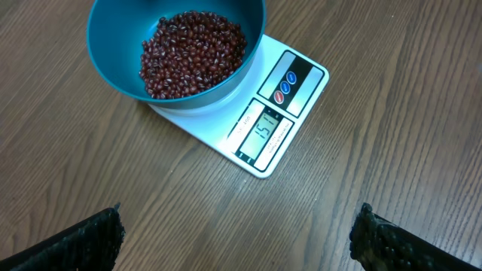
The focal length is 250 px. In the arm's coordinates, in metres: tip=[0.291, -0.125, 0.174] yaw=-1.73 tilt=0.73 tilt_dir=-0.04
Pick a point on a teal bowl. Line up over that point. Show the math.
Teal bowl: pixel (123, 19)
Where the gripper would land: (257, 211)
Error right in the picture ≈ -0.140 m
Error up in the picture ≈ 0.197 m
Picture right, in the arm's axes = (cos(yaw), sin(yaw)) = (cos(-1.73), sin(-1.73)) = (-0.159, -0.987)
Picture up, in the arm's axes = (-sin(yaw), cos(yaw)) = (0.987, -0.159)
Move = error right × picture right + error up × picture up = -0.140 × (-0.159, -0.987) + 0.197 × (0.987, -0.159) = (0.217, 0.107) m
Target = tip + move = (0.291, -0.125) + (0.217, 0.107) = (0.508, -0.018) m
Distance to move = √(0.217² + 0.107²) = 0.242 m
Lined up already (within 0.02 m)? 0.242 ≥ 0.02, so no
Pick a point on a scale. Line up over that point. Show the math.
Scale: pixel (246, 125)
Where the gripper would land: (257, 211)
Error right in the picture ≈ -0.011 m
Error up in the picture ≈ 0.093 m
Picture right, in the arm's axes = (cos(yaw), sin(yaw)) = (cos(-1.73), sin(-1.73)) = (-0.159, -0.987)
Picture up, in the arm's axes = (-sin(yaw), cos(yaw)) = (0.987, -0.159)
Move = error right × picture right + error up × picture up = -0.011 × (-0.159, -0.987) + 0.093 × (0.987, -0.159) = (0.094, -0.004) m
Target = tip + move = (0.291, -0.125) + (0.094, -0.004) = (0.385, -0.129) m
Distance to move = √(0.094² + (-0.004)²) = 0.094 m
Lined up already (within 0.02 m)? 0.094 ≥ 0.02, so no
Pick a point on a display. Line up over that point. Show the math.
Display: pixel (258, 136)
Where the gripper would land: (257, 211)
Error right in the picture ≈ 0.002 m
Error up in the picture ≈ 0.080 m
Picture right, in the arm's axes = (cos(yaw), sin(yaw)) = (cos(-1.73), sin(-1.73)) = (-0.159, -0.987)
Picture up, in the arm's axes = (-sin(yaw), cos(yaw)) = (0.987, -0.159)
Move = error right × picture right + error up × picture up = 0.002 × (-0.159, -0.987) + 0.080 × (0.987, -0.159) = (0.079, -0.015) m
Target = tip + move = (0.291, -0.125) + (0.079, -0.015) = (0.370, -0.140) m
Distance to move = √(0.079² + (-0.015)²) = 0.080 m
Lined up already (within 0.02 m)? 0.080 ≥ 0.02, so no
